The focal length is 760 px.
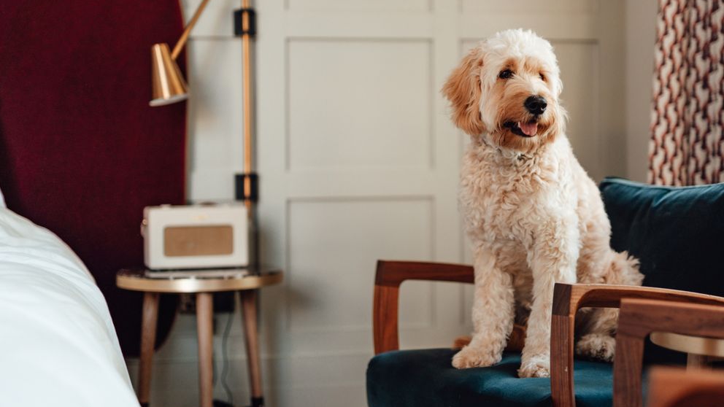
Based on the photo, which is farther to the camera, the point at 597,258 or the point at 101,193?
the point at 101,193

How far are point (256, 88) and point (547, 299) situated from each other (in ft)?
5.13

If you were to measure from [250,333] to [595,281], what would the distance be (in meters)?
1.24

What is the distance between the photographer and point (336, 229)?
2908mm

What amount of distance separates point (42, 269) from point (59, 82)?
1.29 m

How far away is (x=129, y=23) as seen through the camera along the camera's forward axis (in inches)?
109

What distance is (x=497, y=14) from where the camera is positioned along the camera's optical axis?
2.97m

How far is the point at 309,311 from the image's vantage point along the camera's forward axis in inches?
114

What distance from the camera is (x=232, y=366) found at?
9.37 feet

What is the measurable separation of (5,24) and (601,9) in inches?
88.3

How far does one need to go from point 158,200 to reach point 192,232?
0.35 m

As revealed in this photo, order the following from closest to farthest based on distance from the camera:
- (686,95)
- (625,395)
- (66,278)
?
(625,395), (66,278), (686,95)

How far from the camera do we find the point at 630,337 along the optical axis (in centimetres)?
108

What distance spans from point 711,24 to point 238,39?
165 cm

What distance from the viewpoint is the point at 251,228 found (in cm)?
285

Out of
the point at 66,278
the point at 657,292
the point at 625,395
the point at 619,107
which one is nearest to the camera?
the point at 625,395

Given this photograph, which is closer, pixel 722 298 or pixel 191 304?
pixel 722 298

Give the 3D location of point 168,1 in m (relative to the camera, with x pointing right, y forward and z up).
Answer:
(-0.71, 2.80, 0.74)

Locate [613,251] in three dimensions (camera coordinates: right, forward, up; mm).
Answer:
(668, 1993, -127)

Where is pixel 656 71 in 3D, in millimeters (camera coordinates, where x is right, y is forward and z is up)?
(1013, 2581, 453)

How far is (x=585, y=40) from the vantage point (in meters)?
3.02

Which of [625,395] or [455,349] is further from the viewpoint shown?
[455,349]

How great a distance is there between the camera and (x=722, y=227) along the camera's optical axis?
1.73m
